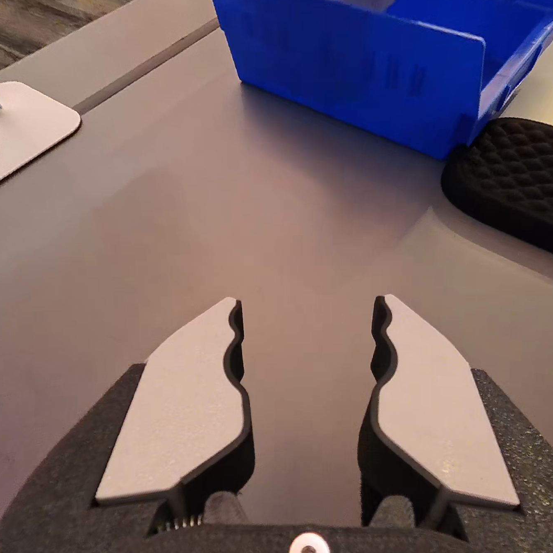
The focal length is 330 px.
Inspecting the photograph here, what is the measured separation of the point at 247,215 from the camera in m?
0.317

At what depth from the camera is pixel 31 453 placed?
0.223 meters

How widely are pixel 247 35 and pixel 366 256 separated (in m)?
0.267

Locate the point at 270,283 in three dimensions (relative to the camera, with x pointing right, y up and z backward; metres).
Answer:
(-0.002, -0.010, -0.272)

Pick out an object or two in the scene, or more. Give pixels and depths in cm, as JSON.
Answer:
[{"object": "table", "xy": [174, 234], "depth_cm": 31.6}, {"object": "blue bin", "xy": [389, 49], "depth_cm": 28.2}]

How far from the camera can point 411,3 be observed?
427 millimetres

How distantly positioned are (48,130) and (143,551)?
1.579ft

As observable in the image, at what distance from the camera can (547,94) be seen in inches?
13.96

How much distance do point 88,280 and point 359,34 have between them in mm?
297

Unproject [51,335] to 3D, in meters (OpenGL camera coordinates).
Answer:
(-0.169, -0.051, -0.274)

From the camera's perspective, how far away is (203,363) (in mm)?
91

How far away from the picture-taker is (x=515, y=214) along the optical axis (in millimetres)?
253

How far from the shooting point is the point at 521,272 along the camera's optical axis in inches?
9.48

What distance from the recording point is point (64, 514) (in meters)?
0.056
